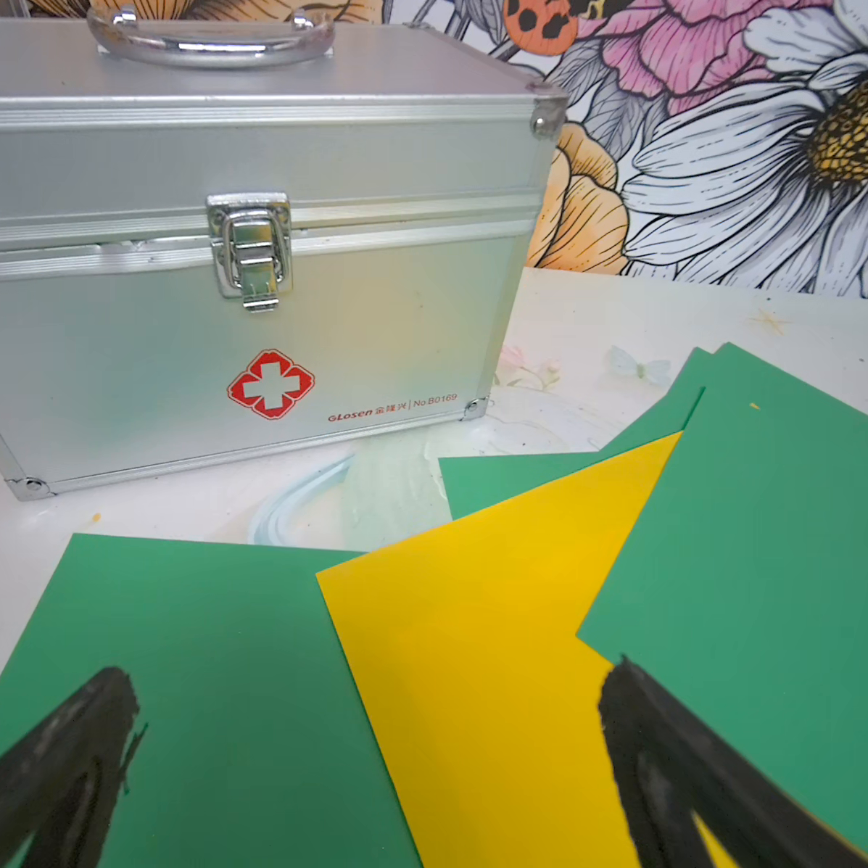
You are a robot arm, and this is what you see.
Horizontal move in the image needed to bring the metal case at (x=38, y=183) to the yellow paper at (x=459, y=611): right.
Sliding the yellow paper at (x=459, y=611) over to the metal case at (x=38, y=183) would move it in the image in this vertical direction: up.
